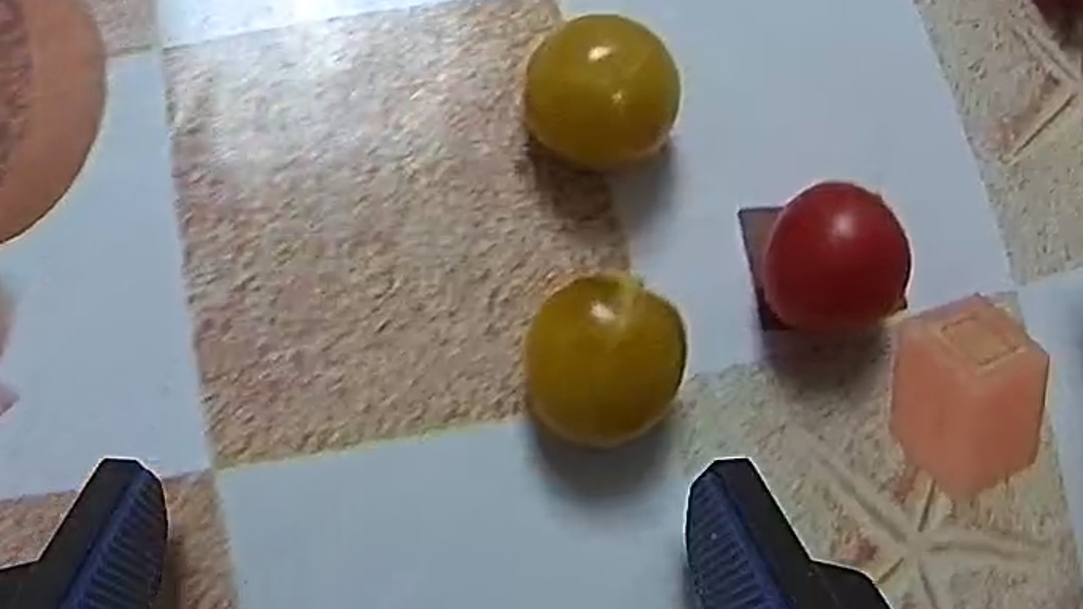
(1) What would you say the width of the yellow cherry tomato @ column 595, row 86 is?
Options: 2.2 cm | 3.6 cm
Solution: 2.2 cm
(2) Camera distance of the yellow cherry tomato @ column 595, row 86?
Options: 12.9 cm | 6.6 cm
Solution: 12.9 cm
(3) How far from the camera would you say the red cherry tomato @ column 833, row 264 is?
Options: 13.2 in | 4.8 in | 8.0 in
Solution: 4.8 in
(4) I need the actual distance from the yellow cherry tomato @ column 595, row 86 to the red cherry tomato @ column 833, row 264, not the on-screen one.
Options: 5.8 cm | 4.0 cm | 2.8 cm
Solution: 4.0 cm
